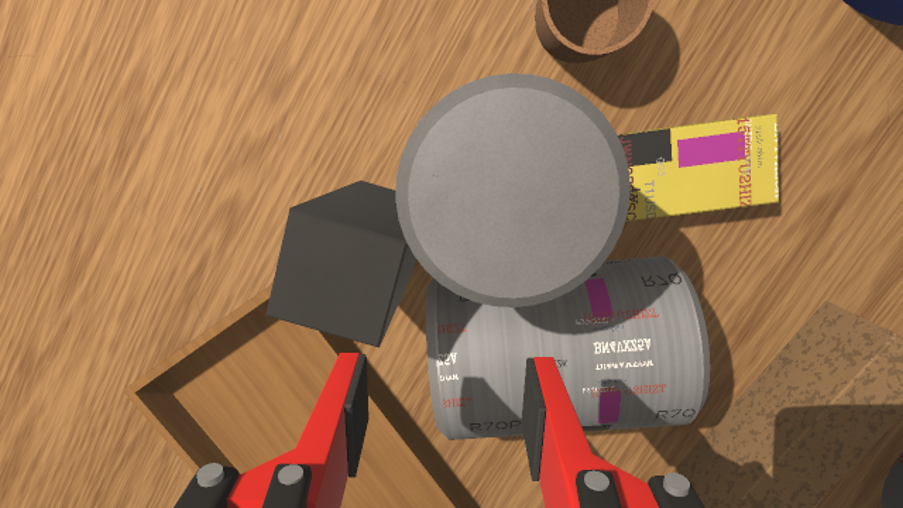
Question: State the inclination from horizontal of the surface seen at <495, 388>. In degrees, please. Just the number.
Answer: 1

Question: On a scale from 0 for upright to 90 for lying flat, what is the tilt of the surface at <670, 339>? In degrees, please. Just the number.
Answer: 68

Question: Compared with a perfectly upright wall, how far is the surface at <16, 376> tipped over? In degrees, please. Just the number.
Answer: 90

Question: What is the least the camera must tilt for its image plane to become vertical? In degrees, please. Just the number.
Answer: 78

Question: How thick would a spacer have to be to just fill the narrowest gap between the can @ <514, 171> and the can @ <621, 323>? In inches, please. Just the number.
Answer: 0.4

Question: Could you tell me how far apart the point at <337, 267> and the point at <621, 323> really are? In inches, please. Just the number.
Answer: 4.4

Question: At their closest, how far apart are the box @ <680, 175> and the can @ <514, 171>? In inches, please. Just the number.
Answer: 0.5

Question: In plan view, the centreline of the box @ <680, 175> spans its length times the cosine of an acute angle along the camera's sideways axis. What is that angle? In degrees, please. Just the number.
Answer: 8

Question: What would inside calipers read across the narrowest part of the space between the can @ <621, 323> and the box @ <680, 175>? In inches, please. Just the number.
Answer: 0.7

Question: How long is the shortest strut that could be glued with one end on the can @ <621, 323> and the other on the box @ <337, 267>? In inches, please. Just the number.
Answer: 0.4

